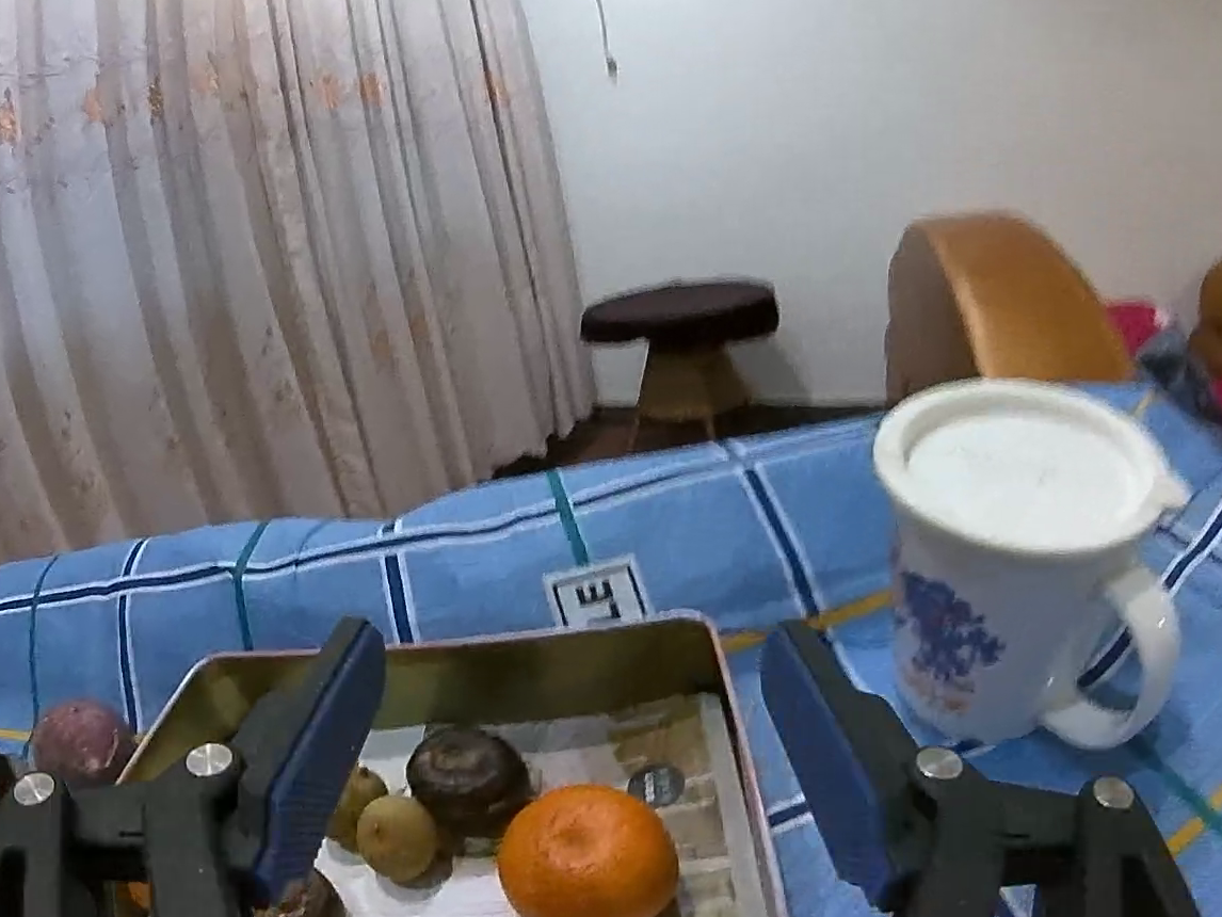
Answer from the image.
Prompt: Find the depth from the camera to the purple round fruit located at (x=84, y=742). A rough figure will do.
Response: ~8 inches

